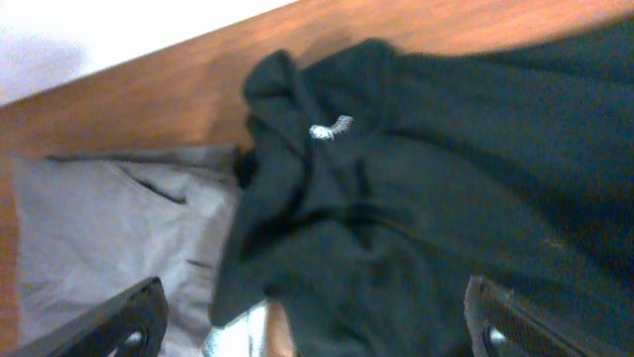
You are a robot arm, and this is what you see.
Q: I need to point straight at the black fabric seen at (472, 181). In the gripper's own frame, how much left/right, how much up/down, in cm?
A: 13.6 centimeters to the right and 5.4 centimeters down
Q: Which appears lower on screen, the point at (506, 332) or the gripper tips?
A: the point at (506, 332)
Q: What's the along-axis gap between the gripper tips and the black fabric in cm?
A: 18.2 centimeters
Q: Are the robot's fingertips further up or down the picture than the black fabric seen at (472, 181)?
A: down
